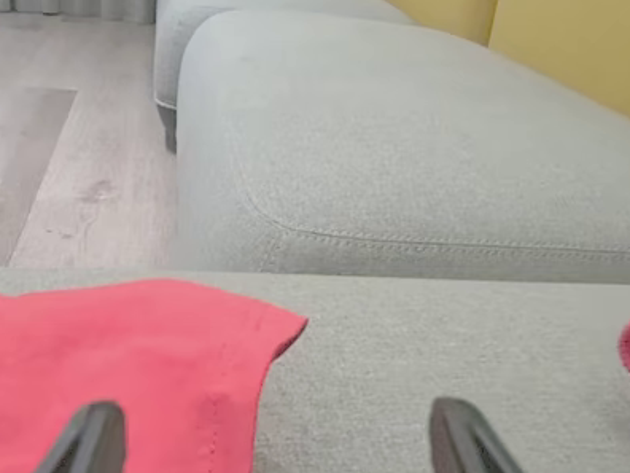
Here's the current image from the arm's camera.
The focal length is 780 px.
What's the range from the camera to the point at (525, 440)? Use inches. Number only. 10.6
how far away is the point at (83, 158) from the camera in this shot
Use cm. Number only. 172.7
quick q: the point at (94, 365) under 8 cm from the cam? No
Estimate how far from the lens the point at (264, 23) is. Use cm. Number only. 134.6
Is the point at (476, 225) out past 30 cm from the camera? Yes
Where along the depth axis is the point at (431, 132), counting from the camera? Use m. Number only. 0.750
